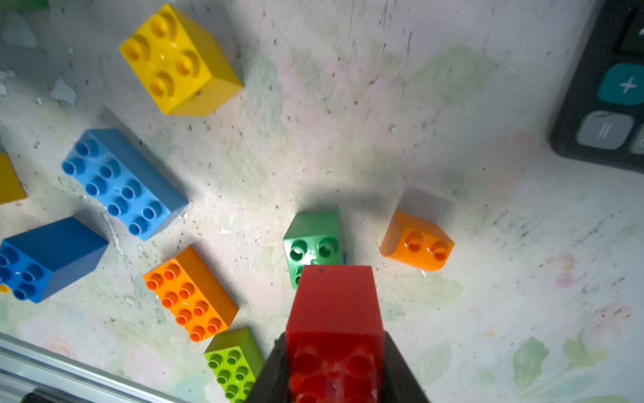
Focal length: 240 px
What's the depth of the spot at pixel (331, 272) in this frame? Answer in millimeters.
97 millimeters
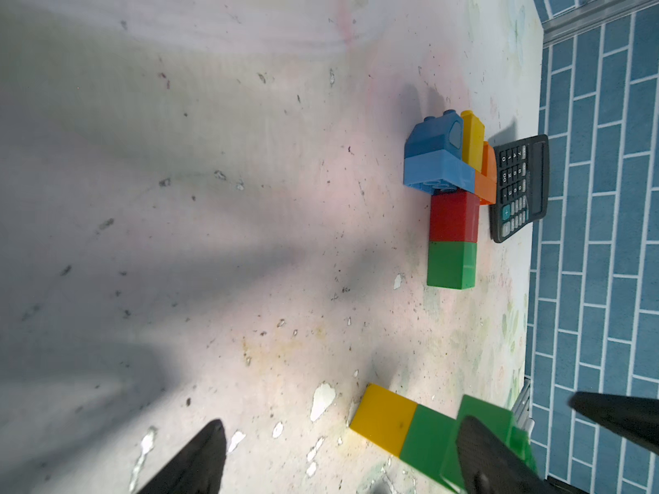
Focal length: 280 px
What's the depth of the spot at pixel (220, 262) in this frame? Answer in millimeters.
119 millimeters
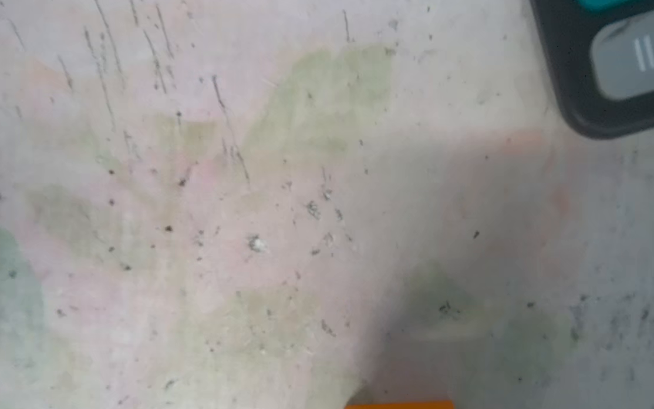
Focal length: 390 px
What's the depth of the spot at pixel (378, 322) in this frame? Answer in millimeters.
115 millimeters
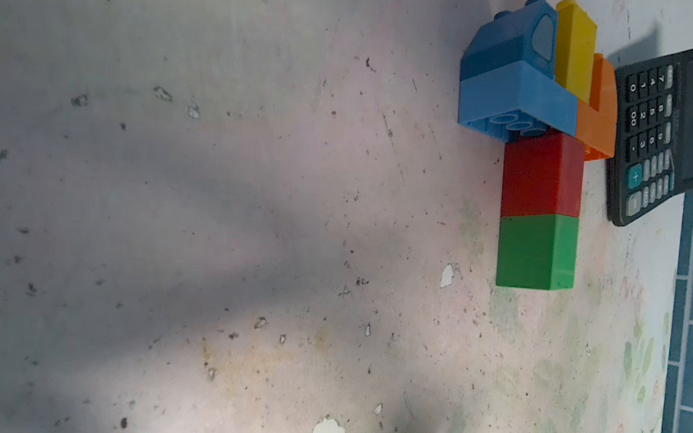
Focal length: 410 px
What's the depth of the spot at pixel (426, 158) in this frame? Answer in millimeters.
198 millimeters
